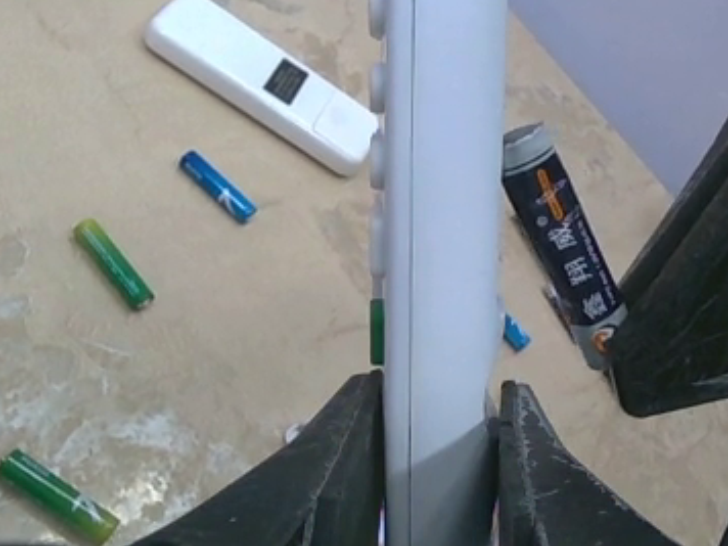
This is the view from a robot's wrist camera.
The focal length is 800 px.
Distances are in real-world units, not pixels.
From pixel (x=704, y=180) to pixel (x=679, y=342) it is 2.8 cm.
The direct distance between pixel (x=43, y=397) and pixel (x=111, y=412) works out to 2.4 cm.
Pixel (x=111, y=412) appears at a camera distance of 31.8 cm.
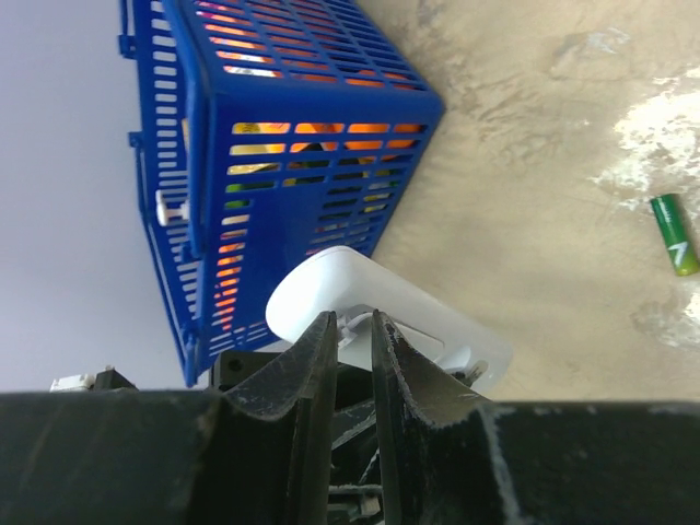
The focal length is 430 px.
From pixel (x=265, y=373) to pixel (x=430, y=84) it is 33.3 cm.
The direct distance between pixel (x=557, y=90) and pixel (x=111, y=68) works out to 56.9 cm.
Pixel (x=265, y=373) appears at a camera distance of 9.1 cm.
